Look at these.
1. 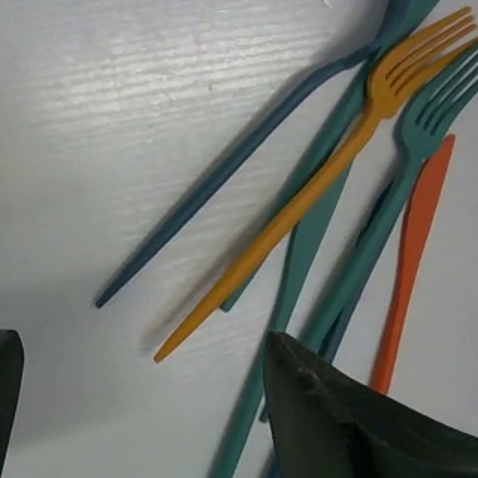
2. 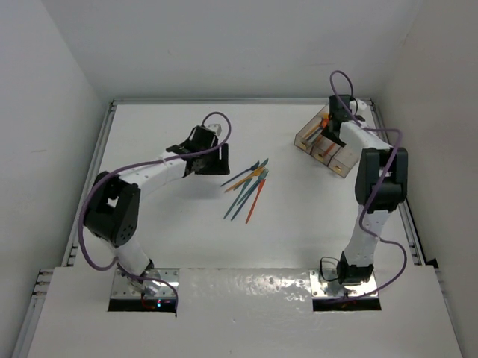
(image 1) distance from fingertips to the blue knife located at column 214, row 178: 9 cm.
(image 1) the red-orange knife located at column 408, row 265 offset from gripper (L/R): Right: 11 cm.
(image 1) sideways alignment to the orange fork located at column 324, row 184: Right: 7 cm.
